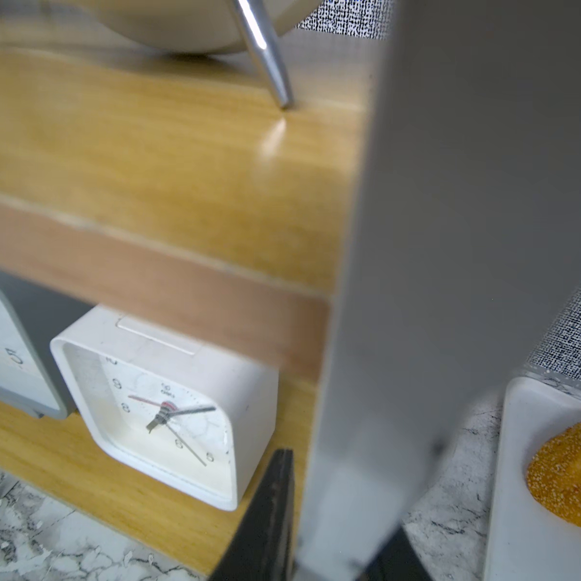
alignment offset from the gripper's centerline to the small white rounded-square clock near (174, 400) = Left by 65 mm, then down by 21 mm
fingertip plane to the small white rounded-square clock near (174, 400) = 44 mm
